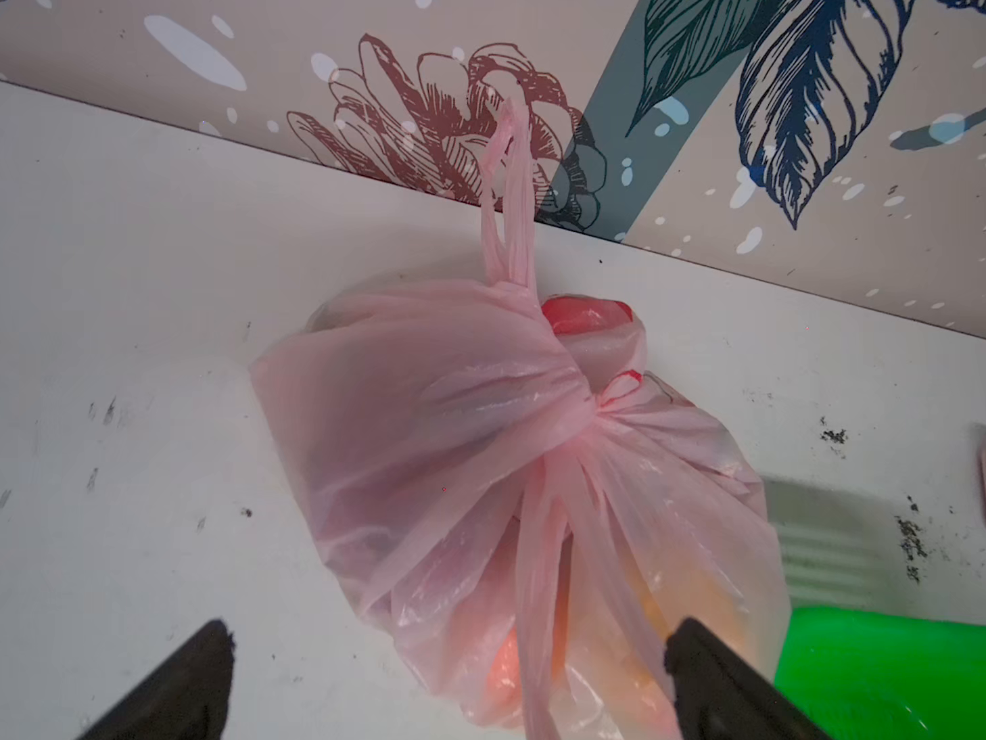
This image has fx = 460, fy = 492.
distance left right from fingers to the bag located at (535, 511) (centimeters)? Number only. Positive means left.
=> -3.7
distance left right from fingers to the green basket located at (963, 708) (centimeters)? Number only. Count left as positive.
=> -32.3
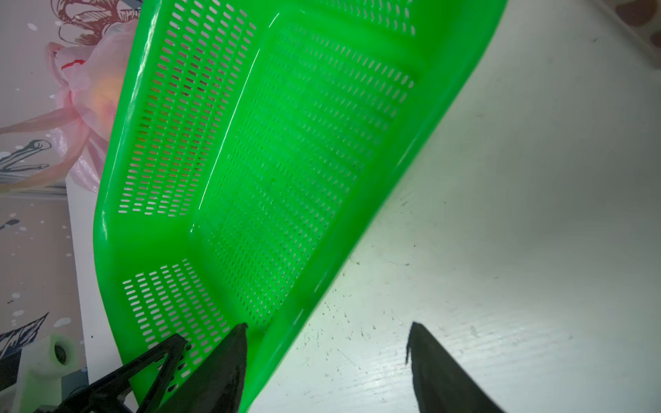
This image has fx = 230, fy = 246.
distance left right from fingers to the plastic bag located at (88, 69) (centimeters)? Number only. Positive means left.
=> +25.8
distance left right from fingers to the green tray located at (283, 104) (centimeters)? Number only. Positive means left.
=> +4.6
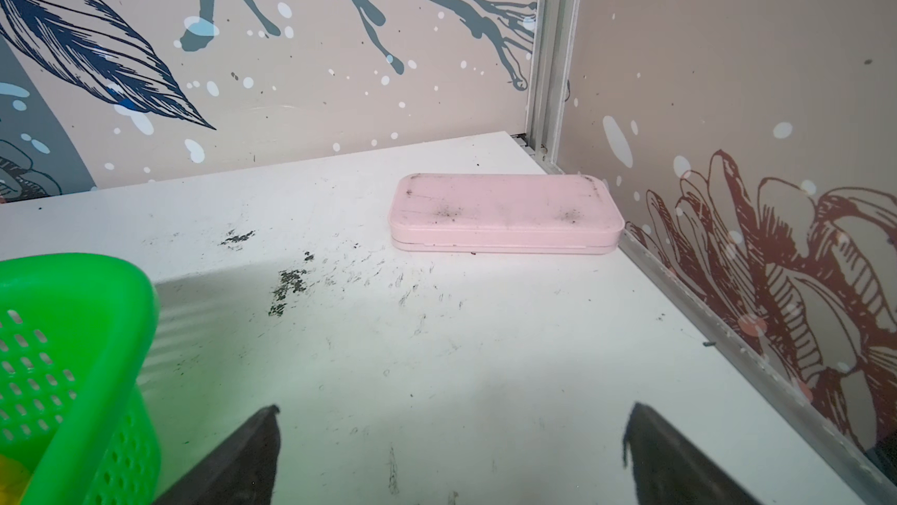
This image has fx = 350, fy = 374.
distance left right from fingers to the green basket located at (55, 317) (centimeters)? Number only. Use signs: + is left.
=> +18.3
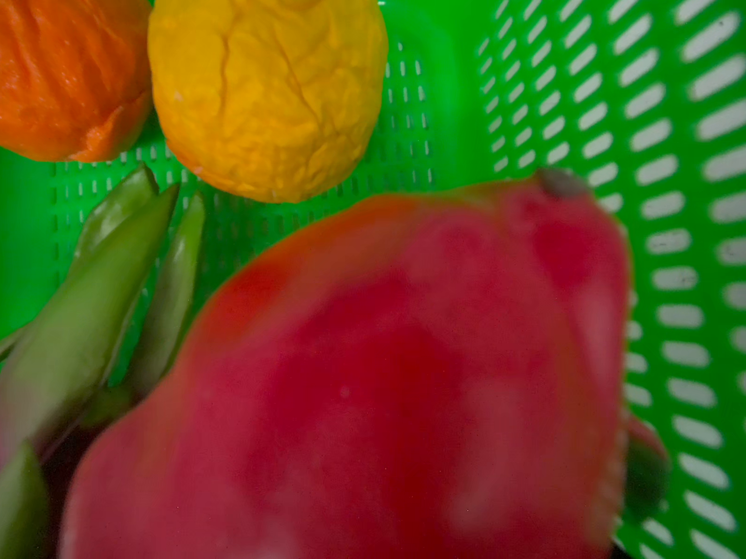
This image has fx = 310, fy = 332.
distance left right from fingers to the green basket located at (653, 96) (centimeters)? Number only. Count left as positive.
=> -6.3
